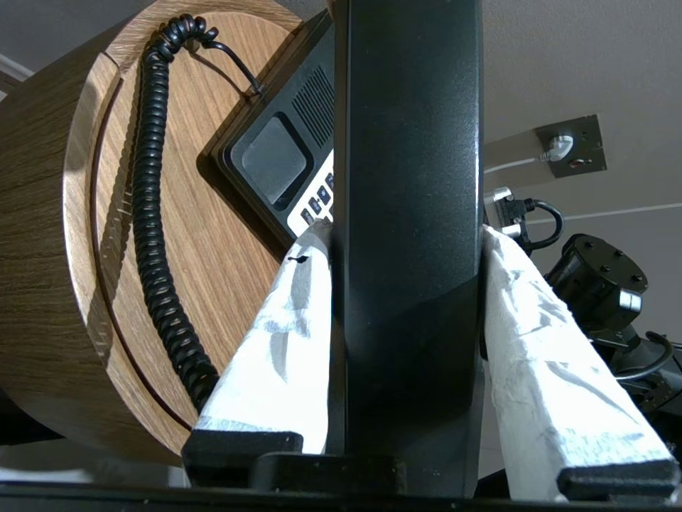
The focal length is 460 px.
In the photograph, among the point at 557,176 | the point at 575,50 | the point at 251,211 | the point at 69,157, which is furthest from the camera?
the point at 557,176

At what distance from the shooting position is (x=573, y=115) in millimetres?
659

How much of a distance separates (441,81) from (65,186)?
246 mm

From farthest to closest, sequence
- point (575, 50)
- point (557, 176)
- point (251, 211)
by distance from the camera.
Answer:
point (557, 176) > point (575, 50) > point (251, 211)

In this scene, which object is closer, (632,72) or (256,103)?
(256,103)

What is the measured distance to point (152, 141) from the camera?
275mm

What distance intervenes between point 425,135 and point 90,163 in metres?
0.25

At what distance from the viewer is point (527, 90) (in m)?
0.62

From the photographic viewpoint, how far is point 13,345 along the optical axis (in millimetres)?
318

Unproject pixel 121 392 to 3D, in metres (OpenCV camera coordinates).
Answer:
(-0.132, 0.082, 0.283)

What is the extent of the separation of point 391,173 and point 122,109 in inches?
9.49

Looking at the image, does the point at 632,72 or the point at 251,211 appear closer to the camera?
the point at 251,211

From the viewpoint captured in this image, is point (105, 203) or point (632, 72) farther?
point (632, 72)

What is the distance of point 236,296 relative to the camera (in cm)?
35.5

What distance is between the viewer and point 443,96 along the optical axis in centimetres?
9.5

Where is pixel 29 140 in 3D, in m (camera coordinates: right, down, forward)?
(-0.191, -0.071, 0.293)

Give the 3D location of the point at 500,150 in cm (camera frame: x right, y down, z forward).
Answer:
(26.8, -17.7, 77.0)

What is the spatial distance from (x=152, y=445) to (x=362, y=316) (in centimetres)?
27.1

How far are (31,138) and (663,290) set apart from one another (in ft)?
3.09

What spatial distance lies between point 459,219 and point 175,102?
0.27 metres

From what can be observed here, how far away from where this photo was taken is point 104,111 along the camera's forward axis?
0.908 ft

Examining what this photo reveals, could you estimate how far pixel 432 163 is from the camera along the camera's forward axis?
9.7 centimetres

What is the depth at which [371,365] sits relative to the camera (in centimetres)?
9.5
